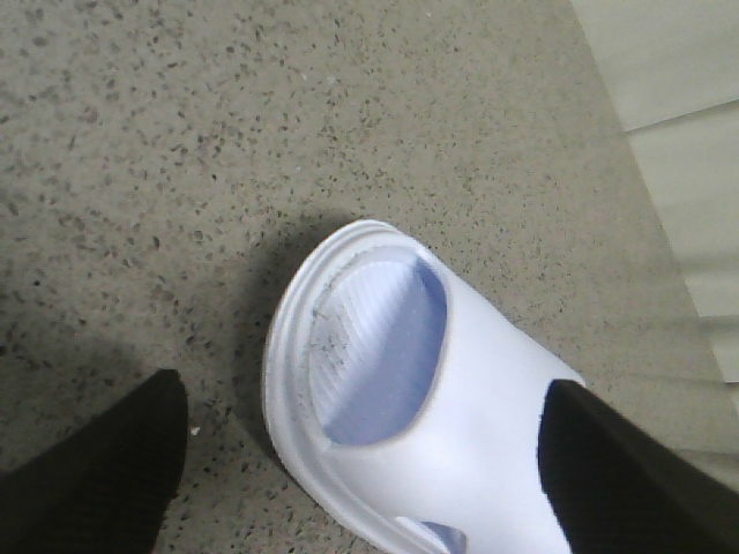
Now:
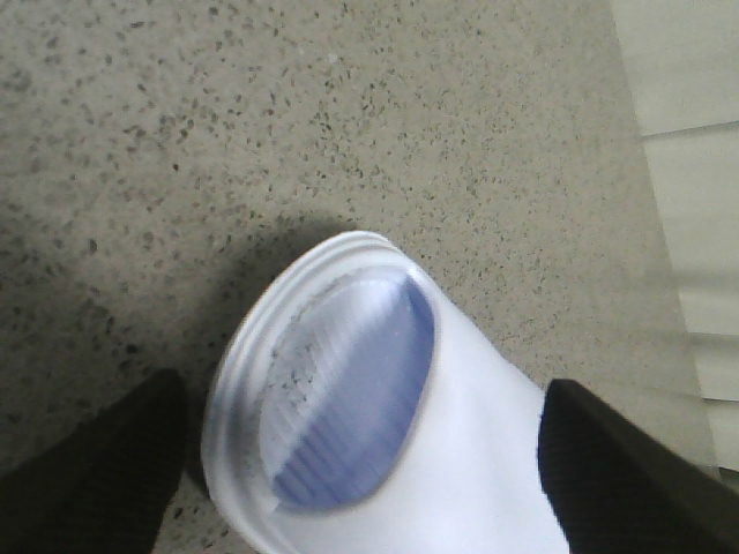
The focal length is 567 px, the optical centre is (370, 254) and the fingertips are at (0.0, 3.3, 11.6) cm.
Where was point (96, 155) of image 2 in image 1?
[152, 169]
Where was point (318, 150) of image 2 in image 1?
[327, 158]
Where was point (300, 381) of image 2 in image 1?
[336, 346]
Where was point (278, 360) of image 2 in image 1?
[318, 321]
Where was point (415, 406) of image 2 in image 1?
[434, 371]
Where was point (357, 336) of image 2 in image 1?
[379, 312]
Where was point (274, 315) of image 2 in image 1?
[309, 285]
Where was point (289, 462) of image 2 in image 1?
[334, 415]
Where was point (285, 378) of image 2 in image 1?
[324, 341]
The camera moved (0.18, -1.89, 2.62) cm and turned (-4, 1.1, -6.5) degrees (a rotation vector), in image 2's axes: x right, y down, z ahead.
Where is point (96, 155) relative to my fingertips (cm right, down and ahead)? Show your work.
Match in image 1: (152, 169)
Lens distortion: small
With the camera's turn undone = (152, 169) rotated by (4, -1.1, 6.5) degrees = (150, 102)
Parallax in x = 150 - 96 = 54 px
Pixels from centre = 150 - 370 = -220 px
Depth = (focal length * move right - pixels from centre * move ahead) / parallax = (567 * 0.18 - (-220) * 2.62) / 54 = (102.06 - (-576.4)) / 54 = 678.46 / 54 = 12.6 cm
Right of the camera = (x - centre x) * depth / focal length = (96 - 370) * 12.6 / 567 = -6.1 cm
Down from the camera = (y - centre y) * depth / focal length = (155 - 254) * 12.6 / 567 = -2.2 cm
Offset = (right, down, depth) - fingertips = (-6.1, -2.2, 12.6) - (0.0, 3.3, 11.6) = (-6.1, -5.5, 1.0) cm
Between the fingers? no
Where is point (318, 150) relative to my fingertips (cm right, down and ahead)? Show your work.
Match in image 1: (327, 158)
Lens distortion: small
With the camera's turn undone = (327, 158) rotated by (4, -1.1, 6.5) degrees = (329, 112)
Parallax in y = 112 - 150 = -38 px
Pixels from centre = 112 - 254 = -142 px
Depth = (focal length * move down - pixels from centre * move ahead) / parallax = (567 * (-1.89) - (-142) * 2.62) / (-38) = (-1071.63 - (-372.04)) / (-38) = -699.59 / (-38) = 18.4 cm
Right of the camera = (x - centre x) * depth / focal length = (318 - 370) * 18.4 / 567 = -1.7 cm
Down from the camera = (y - centre y) * depth / focal length = (150 - 254) * 18.4 / 567 = -3.4 cm
Offset = (right, down, depth) - fingertips = (-1.7, -3.4, 18.4) - (0.0, 3.3, 11.6) = (-1.7, -6.7, 6.8) cm
Between the fingers? no
